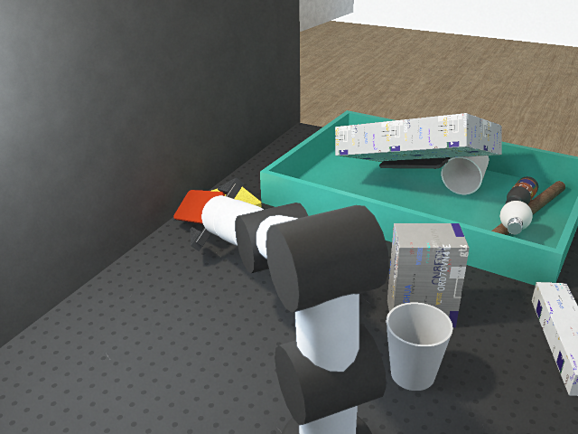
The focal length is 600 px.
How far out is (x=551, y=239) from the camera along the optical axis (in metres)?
1.146

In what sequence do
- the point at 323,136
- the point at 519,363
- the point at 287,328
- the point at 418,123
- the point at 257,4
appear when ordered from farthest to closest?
the point at 323,136 → the point at 257,4 → the point at 418,123 → the point at 287,328 → the point at 519,363

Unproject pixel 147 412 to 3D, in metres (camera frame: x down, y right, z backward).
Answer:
(0.266, -0.192, -0.810)

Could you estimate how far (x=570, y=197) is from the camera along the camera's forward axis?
1.281 meters

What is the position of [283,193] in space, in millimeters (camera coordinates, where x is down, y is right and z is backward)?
(-48, -12, -1246)

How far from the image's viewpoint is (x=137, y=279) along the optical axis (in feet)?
3.492

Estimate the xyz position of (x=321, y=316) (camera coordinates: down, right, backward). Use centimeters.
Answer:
(9.8, 3.2, -59.1)

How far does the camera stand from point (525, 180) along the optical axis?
1.233 meters

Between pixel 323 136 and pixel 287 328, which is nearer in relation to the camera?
pixel 287 328

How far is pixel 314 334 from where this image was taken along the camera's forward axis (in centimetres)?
60.4

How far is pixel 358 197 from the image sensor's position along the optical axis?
45.34 inches

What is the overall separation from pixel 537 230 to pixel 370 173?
39.3cm

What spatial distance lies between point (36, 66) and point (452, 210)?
82.9 centimetres

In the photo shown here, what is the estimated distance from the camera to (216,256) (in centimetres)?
112.2

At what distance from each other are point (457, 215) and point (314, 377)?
0.710 metres

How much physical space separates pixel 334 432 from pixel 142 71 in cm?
70.7

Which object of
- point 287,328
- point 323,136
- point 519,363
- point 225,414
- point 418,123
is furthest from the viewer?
point 323,136

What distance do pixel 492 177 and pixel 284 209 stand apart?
0.678 m

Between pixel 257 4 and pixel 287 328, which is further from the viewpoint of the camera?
pixel 257 4

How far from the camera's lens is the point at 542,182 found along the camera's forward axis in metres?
1.339

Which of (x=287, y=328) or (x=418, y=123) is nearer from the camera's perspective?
(x=287, y=328)

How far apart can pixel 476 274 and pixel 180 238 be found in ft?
1.850

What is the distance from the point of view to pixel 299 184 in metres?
1.211
